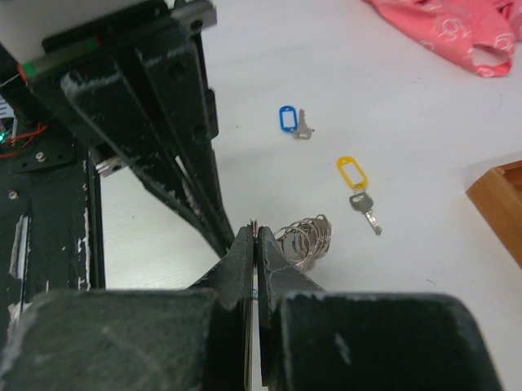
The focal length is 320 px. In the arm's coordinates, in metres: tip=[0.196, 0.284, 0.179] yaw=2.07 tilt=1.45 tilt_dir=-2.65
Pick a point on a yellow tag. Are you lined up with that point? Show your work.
Yellow tag: pixel (343, 160)
Spot straight below the gripper: (255, 312)
Gap right in the picture ≈ 0.106 m
Gap up in the picture ≈ 0.174 m
Picture right, in the arm's axes = (cos(yaw), sin(yaw)) = (cos(2.07), sin(2.07)) = (-0.479, 0.878)
Picture up, in the arm's axes = (-sin(yaw), cos(yaw)) = (-0.878, -0.479)
Move = gap right × picture right + gap up × picture up = 0.106 × (-0.479, 0.878) + 0.174 × (-0.878, -0.479) = (-0.204, 0.010) m
New position = tip + move = (0.196, 0.284) + (-0.204, 0.010) = (-0.008, 0.294) m
Length of the move = √((-0.204)² + 0.010²) = 0.204 m
Lined up (within 0.02 m)? 0.204 ≥ 0.02, so no
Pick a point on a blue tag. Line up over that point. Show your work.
Blue tag: pixel (287, 112)
Spot straight below the gripper: (255, 312)
Gap right in the picture ≈ 0.042 m
Gap up in the picture ≈ 0.255 m
Picture right, in the arm's axes = (cos(yaw), sin(yaw)) = (cos(2.07), sin(2.07)) = (-0.479, 0.878)
Picture up, in the arm's axes = (-sin(yaw), cos(yaw)) = (-0.878, -0.479)
Move = gap right × picture right + gap up × picture up = 0.042 × (-0.479, 0.878) + 0.255 × (-0.878, -0.479) = (-0.244, -0.085) m
New position = tip + move = (0.196, 0.284) + (-0.244, -0.085) = (-0.048, 0.199) m
Length of the move = √((-0.244)² + (-0.085)²) = 0.258 m
Lined up before the move (within 0.02 m)? 0.258 ≥ 0.02, so no
